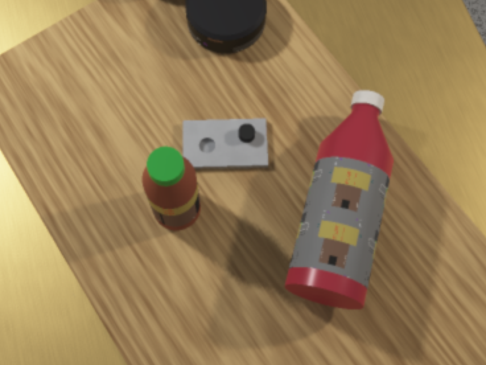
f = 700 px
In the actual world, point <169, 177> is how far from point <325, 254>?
148 mm
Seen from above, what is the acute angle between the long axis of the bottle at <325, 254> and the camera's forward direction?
13 deg
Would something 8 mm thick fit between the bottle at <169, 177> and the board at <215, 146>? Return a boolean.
true
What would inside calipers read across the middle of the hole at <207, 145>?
16 mm
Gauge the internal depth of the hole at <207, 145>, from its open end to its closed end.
6 mm
